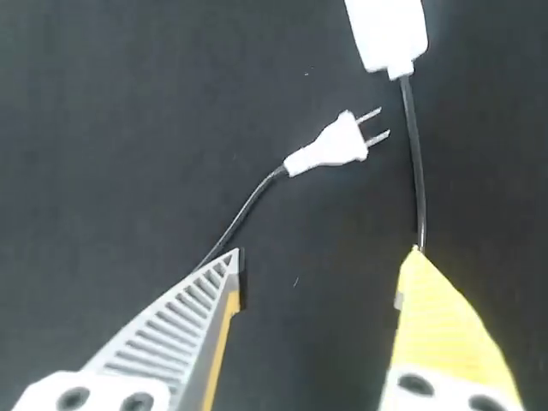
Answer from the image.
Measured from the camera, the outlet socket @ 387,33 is 0.18 meters away.
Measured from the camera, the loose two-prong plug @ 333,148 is 0.19 meters away.
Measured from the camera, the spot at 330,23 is 0.19 meters away.
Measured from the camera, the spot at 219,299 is 0.10 meters away.
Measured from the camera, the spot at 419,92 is 0.20 meters away.
